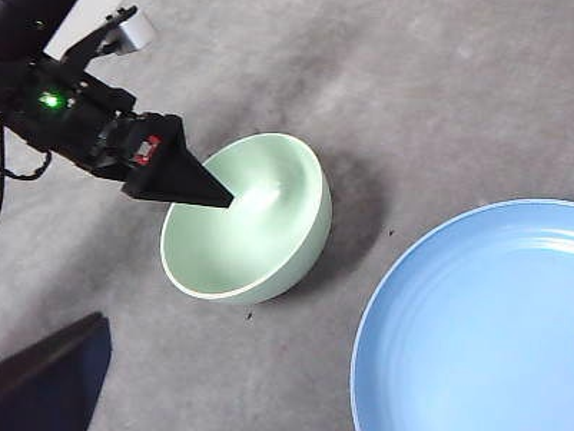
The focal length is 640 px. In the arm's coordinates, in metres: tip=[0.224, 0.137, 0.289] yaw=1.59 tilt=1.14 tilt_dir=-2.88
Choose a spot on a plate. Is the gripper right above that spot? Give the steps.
Plate: pixel (543, 358)
Spot straight below the gripper: below the image
Offset right in the image ≈ -0.007 m
Offset up in the image ≈ 0.103 m
Image right, in the arm's axes = (cos(yaw), sin(yaw)) = (cos(1.59), sin(1.59)) = (-0.019, 1.000)
Image up, in the arm's axes = (-sin(yaw), cos(yaw)) = (-1.000, -0.019)
Move = offset right × image right + offset up × image up = -0.007 × (-0.019, 1.000) + 0.103 × (-1.000, -0.019) = (-0.103, -0.009) m
Target = tip + move = (0.224, 0.137) + (-0.103, -0.009) = (0.121, 0.128) m
Length of the move = √((-0.103)² + (-0.009)²) = 0.103 m
Lined up (within 0.02 m)? 0.103 ≥ 0.02, so no
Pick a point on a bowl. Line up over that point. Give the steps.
Bowl: pixel (249, 216)
Spot straight below the gripper: below the image
Offset right in the image ≈ -0.209 m
Offset up in the image ≈ 0.255 m
Image right, in the arm's axes = (cos(yaw), sin(yaw)) = (cos(1.59), sin(1.59)) = (-0.019, 1.000)
Image up, in the arm's axes = (-sin(yaw), cos(yaw)) = (-1.000, -0.019)
Move = offset right × image right + offset up × image up = -0.209 × (-0.019, 1.000) + 0.255 × (-1.000, -0.019) = (-0.251, -0.214) m
Target = tip + move = (0.224, 0.137) + (-0.251, -0.214) = (-0.027, -0.077) m
Length of the move = √((-0.251)² + (-0.214)²) = 0.330 m
Lined up before moving (within 0.02 m)? 0.330 ≥ 0.02, so no
